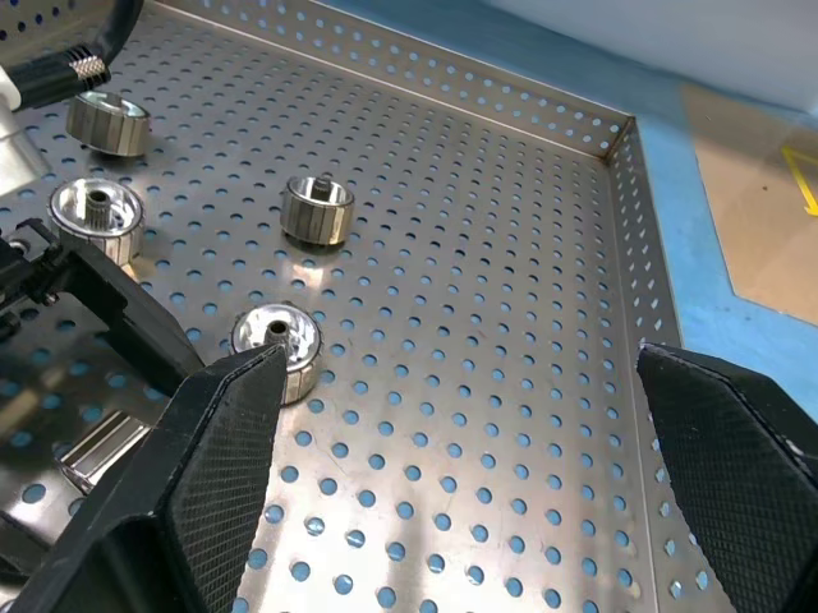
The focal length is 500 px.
Q1. What would you say the width of the metal roller located at (x=316, y=211) is? Use a full sentence.
A1. To grasp the metal roller located at (x=316, y=211), the gripper must open about 0.034 meters.

